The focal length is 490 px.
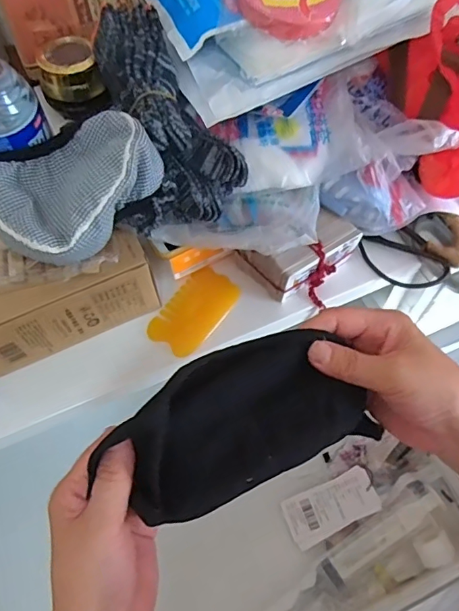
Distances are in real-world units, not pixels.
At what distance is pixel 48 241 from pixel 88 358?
0.23 m

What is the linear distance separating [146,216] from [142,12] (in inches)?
6.47

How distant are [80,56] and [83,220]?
0.661 ft

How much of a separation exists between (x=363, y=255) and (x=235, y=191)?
15.9 cm

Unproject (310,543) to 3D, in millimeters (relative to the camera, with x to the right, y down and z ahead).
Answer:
(84, 249, 511)

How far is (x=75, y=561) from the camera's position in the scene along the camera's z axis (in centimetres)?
26.9

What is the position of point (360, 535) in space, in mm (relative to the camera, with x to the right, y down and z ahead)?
(130, 229, 486)

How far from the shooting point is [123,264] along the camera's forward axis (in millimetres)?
396

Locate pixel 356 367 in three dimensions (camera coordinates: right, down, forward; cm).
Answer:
(8.0, 3.9, 30.7)

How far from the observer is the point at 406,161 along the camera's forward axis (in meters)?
0.42

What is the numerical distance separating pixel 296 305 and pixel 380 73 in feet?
0.76

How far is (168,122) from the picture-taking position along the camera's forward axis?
0.36 m

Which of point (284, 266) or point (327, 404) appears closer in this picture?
point (327, 404)

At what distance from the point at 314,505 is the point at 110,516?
307mm

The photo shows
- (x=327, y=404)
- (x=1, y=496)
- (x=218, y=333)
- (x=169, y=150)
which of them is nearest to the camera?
(x=327, y=404)

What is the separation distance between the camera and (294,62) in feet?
1.25

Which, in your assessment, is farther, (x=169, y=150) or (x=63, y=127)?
(x=63, y=127)

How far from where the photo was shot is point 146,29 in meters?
0.39

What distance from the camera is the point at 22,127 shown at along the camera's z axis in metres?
0.38

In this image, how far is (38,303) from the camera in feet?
1.27

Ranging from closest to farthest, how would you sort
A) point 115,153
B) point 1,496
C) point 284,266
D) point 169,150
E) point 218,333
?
1. point 115,153
2. point 169,150
3. point 284,266
4. point 218,333
5. point 1,496

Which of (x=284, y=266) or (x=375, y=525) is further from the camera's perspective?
(x=375, y=525)

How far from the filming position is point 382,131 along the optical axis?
1.370 ft
